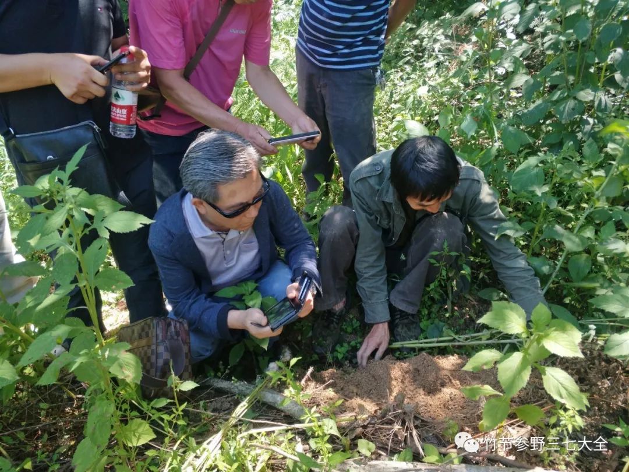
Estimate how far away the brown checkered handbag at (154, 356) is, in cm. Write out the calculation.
Edges: (152, 317), (152, 398)
Physical span ≈ 32.5 cm
Span in pixels = 398 − 317 = 81 px
Focal length ≈ 540 px
Distance from the camera = focal length × physical span ÷ span in pixels = 540 × 32.5 ÷ 81 = 216.7 cm
